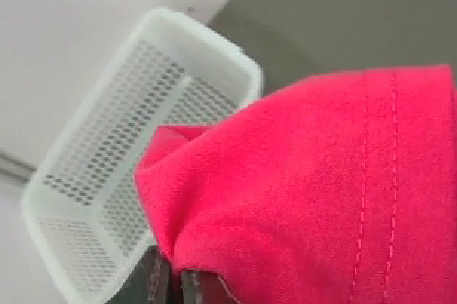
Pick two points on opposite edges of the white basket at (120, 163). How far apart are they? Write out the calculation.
Real size ≈ 35.7 cm
Opposite edges: (46, 269), (217, 34)
Size in pixels = √((217 − 46)² + (269 − 34)²) = 291 px
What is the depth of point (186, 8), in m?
0.817
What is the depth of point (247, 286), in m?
0.127
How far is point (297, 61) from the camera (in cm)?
71.2
